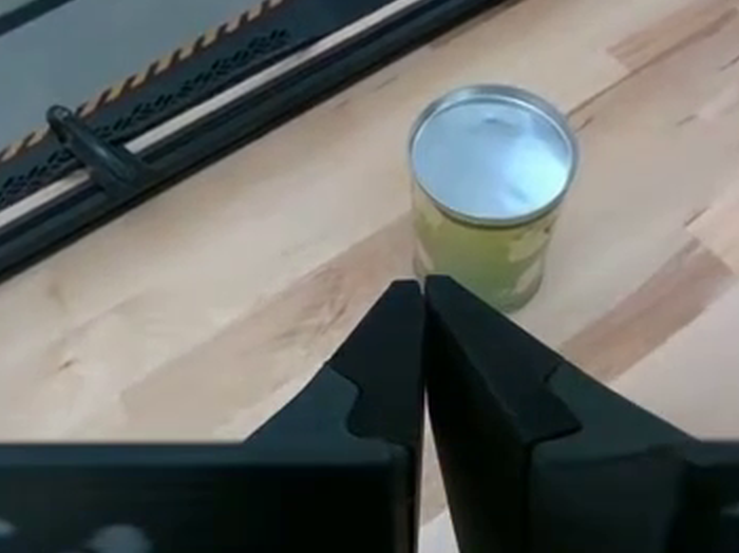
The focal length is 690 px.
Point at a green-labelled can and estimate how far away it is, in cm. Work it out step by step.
Location: (490, 138)
Endpoints: (412, 170), (555, 213)
Span in pixels = √((555 - 412)² + (213 - 170)²) = 149 px
Physical span ≈ 5.8 cm
Depth = focal length · physical span / span in pixels = 690 · 5.8 / 149 = 26.9 cm
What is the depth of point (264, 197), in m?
0.39
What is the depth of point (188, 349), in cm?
34.6
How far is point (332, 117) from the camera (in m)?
0.42
